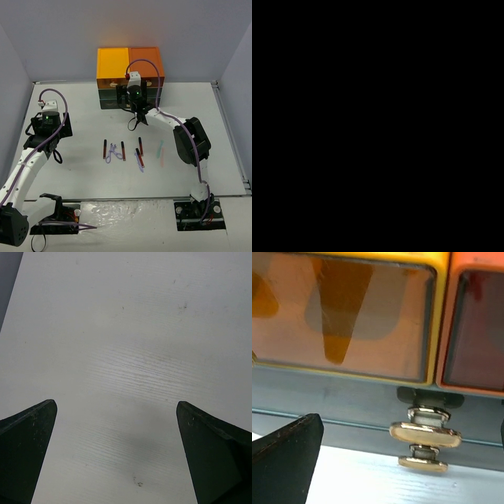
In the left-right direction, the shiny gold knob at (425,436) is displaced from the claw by 0.9 cm to the right.
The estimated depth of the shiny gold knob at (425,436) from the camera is 16.5 cm.
